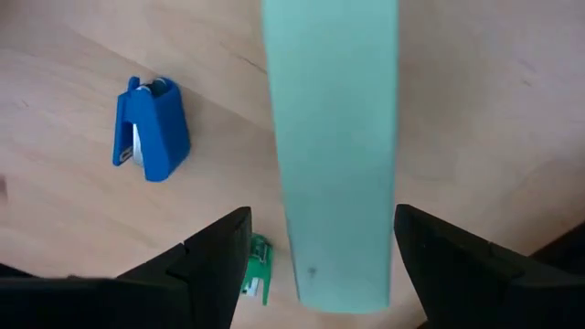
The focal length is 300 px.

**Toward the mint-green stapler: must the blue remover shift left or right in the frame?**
Right.

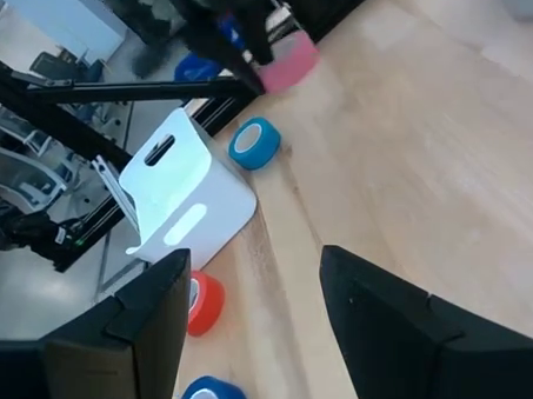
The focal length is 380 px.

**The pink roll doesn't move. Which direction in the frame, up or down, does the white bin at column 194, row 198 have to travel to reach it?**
Up.

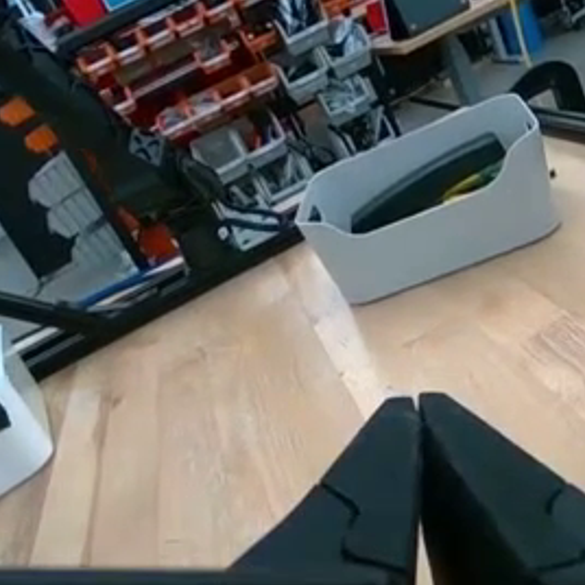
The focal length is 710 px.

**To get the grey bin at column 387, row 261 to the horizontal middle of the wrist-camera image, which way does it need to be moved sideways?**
Left.

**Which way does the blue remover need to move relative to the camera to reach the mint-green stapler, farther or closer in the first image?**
Closer.

